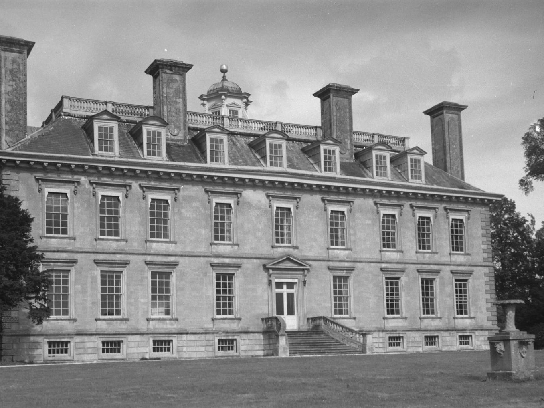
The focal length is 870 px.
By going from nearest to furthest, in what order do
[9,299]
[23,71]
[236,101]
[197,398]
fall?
1. [197,398]
2. [9,299]
3. [23,71]
4. [236,101]

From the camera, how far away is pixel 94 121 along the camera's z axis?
3655 centimetres

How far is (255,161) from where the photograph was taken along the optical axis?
1591 inches

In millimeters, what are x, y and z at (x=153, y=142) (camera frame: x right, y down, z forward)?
(-5161, -2677, 37713)

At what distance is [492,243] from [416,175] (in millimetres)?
19832

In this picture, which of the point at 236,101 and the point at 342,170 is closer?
the point at 342,170

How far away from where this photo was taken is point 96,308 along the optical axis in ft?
116

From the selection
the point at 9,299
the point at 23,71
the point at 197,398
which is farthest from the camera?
the point at 23,71

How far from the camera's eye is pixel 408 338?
41.8m

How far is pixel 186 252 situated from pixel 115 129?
6.08m

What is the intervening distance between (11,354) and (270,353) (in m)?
10.9

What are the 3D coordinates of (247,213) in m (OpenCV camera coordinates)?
(-1.12, 0.44, 38.94)

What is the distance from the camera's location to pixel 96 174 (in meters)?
35.9

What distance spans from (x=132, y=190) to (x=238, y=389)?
19.2 m

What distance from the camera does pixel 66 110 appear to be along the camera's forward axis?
125 feet

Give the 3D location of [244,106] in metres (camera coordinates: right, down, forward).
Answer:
(-1.81, -6.36, 56.69)

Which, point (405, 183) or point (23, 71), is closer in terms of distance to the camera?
point (23, 71)

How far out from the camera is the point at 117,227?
3627 cm

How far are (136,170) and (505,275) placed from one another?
33.1m

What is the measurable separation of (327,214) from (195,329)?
8533mm

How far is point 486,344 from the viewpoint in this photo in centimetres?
4379

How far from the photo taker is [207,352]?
122ft

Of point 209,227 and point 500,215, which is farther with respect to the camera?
point 500,215
